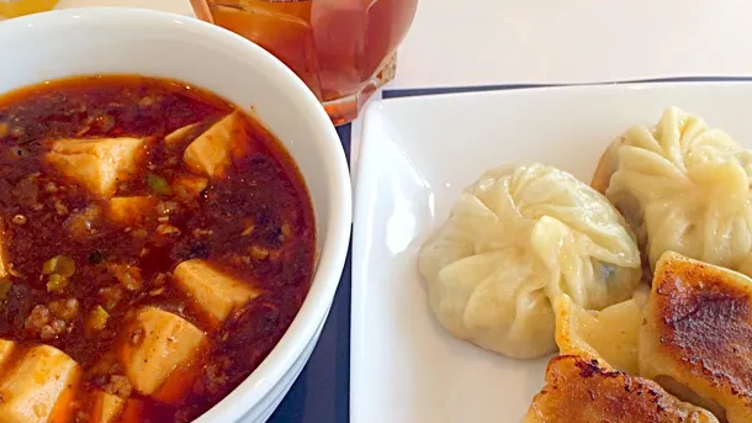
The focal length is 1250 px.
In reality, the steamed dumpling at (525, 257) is 5 centimeters wide.
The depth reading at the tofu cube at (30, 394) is 28 centimeters.
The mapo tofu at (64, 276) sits 30 centimeters from the camera.
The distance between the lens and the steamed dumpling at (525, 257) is 36 centimeters.
